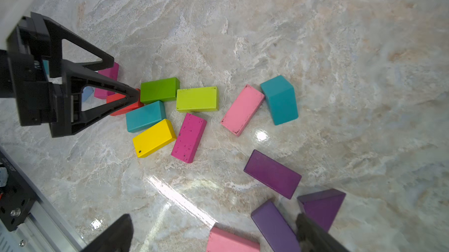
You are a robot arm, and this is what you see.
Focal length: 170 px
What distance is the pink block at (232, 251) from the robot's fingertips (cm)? 12.9 cm
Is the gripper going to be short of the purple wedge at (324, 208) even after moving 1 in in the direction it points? Yes
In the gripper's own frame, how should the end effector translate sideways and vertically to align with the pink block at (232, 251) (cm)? Right by 1.7 cm, then down by 11.8 cm
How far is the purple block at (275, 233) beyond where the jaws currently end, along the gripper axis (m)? 0.054 m
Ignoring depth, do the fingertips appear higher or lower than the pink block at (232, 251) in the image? Higher
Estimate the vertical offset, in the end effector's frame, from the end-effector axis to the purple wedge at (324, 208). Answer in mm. Down by 53 mm
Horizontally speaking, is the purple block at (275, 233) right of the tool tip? Yes
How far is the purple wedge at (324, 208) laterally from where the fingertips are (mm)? Right by 106 mm
